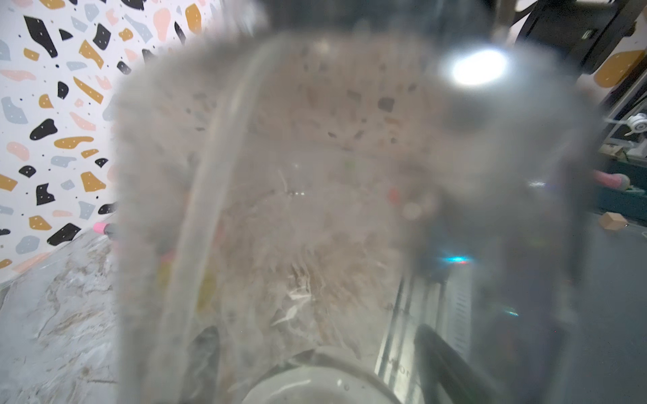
depth of point (89, 19)
(in centimeters) Return JSON.
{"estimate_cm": 47.1}
Compute the depth of point (96, 278) in camera coordinates. (in centimeters) Return JSON.
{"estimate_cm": 45.3}
If you stretched a string from point (212, 16) straight to point (122, 385), how long would it be? (in centimeters) Return JSON.
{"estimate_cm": 88.7}
Please report the distance between the lens and point (122, 385). (in centimeters) Return JSON.
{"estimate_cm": 33.6}
